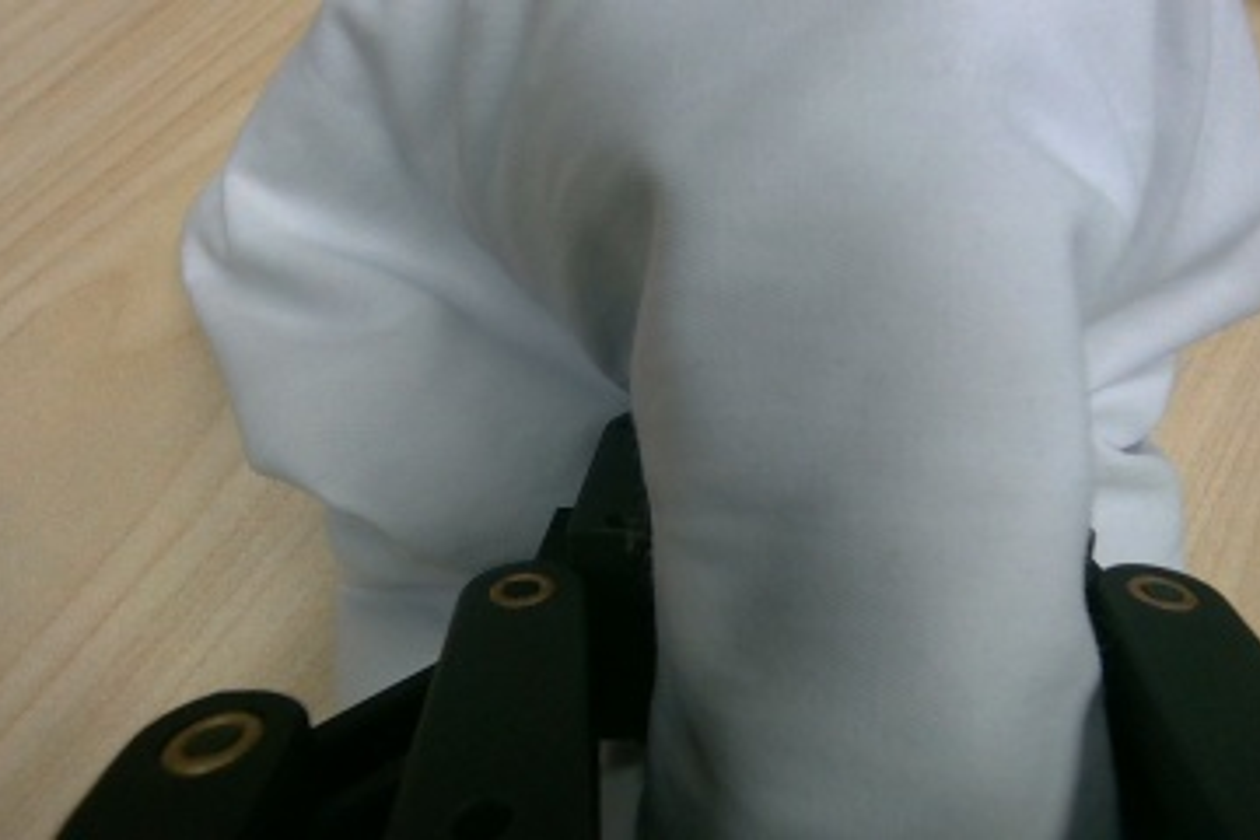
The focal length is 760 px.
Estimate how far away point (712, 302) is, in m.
0.062
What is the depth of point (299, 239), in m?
0.100
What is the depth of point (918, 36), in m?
0.063
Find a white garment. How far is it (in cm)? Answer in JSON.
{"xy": [848, 232], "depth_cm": 6.0}
